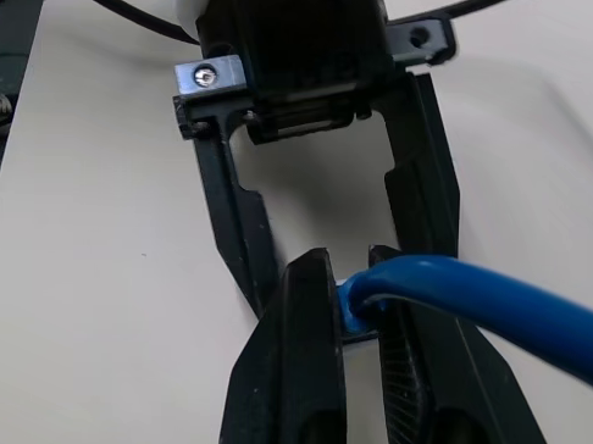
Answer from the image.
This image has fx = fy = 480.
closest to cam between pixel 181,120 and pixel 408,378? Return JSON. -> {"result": "pixel 408,378"}
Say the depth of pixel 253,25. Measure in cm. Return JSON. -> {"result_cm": 11.8}
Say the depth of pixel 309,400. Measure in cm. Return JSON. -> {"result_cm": 6.0}
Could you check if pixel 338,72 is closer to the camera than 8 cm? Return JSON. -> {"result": false}
